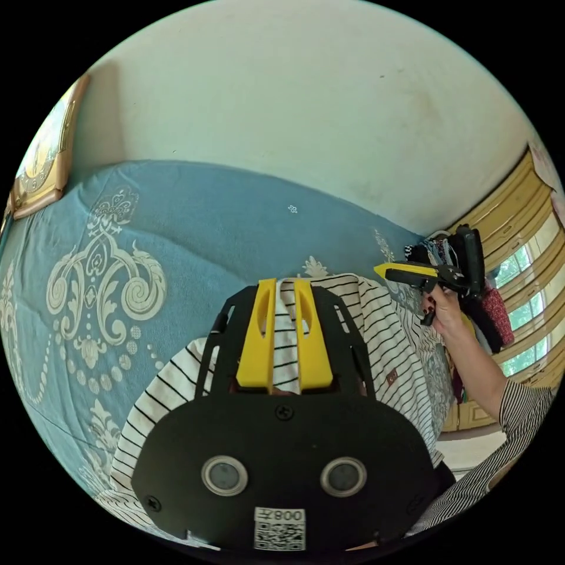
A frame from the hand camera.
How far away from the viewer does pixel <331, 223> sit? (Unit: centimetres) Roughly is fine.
41 centimetres from the camera.

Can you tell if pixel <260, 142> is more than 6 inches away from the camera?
Yes.

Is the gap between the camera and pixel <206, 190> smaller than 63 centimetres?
Yes.

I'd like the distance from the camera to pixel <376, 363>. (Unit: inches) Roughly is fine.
Maybe 11 inches.

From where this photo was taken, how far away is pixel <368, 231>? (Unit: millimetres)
That's 503 millimetres.

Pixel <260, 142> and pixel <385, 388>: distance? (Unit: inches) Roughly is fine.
Approximately 25 inches.

